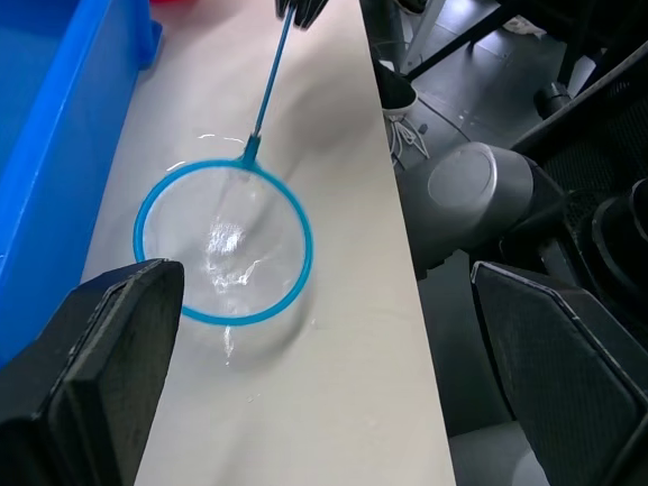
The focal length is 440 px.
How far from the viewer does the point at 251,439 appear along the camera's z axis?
6.76 inches

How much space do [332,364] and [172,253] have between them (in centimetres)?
9.2

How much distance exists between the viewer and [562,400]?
0.068 m

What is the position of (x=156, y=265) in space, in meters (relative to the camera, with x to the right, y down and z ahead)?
(-0.032, 0.004, 0.085)

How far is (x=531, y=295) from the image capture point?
3.03 inches

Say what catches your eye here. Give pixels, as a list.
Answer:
- hoop (222, 240)

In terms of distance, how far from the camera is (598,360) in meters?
0.062

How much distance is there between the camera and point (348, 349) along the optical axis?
0.661 ft

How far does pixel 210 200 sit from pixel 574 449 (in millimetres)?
200

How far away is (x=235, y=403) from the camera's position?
0.179 meters

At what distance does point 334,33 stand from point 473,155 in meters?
0.162

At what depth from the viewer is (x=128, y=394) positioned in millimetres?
66

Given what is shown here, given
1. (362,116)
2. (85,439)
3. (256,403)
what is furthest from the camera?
(362,116)

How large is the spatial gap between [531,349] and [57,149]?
0.157 meters

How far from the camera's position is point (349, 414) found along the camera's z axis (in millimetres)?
184

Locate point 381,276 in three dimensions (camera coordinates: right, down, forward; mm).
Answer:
(29, 17, 228)

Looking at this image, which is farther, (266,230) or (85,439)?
(266,230)
